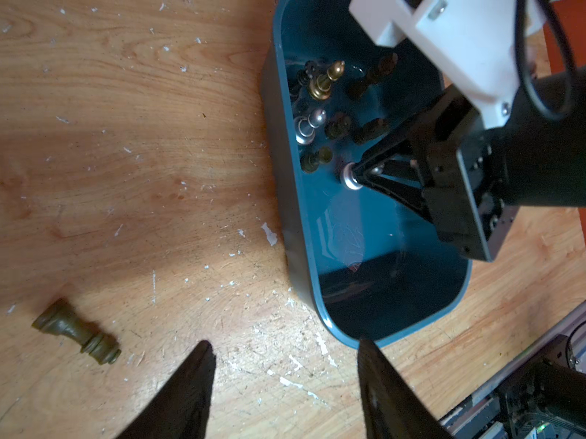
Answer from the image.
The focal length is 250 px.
How far away from the fingertips is the brown pawn at pixel (57, 322)?

136 millimeters.

